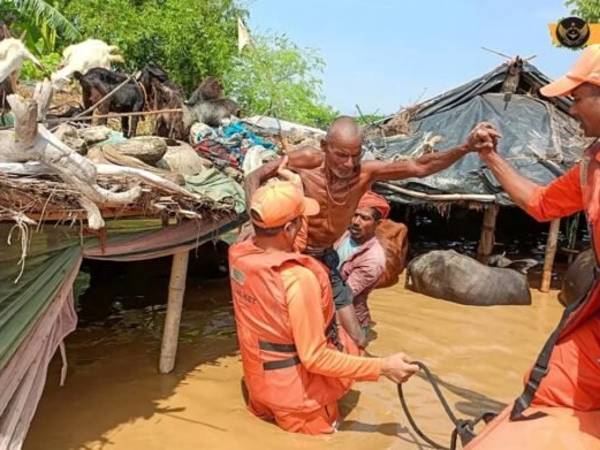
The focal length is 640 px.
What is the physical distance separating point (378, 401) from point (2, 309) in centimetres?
255

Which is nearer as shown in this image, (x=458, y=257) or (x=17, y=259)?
(x=17, y=259)

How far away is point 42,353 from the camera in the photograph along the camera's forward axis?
12.1 ft

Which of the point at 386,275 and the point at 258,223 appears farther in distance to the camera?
the point at 386,275

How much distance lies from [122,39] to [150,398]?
13.6m

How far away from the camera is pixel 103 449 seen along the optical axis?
376 centimetres

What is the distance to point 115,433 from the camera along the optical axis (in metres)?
3.94

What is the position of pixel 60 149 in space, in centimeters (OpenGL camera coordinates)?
(-121, 38, -329)

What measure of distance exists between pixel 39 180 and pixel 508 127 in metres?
7.53

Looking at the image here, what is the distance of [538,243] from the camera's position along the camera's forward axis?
478 inches

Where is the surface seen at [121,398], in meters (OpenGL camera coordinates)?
(-1.21, -1.18, -4.41)

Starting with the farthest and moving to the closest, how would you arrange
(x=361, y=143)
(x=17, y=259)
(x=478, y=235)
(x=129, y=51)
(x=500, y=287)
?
(x=129, y=51) > (x=478, y=235) > (x=500, y=287) > (x=361, y=143) > (x=17, y=259)

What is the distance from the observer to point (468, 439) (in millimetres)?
3087

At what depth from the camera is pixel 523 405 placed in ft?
9.20

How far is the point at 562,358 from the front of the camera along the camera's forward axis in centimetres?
277

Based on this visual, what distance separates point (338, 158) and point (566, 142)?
6.08m

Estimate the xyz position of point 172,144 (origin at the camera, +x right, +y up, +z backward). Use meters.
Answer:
(-1.13, 0.72, -5.77)

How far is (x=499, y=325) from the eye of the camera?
6.81 meters

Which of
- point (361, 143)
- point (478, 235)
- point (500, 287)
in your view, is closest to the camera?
point (361, 143)

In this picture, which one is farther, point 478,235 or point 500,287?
point 478,235

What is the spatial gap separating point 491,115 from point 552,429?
25.2 feet

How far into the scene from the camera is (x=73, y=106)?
25.4 ft

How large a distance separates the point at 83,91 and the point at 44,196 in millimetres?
4268
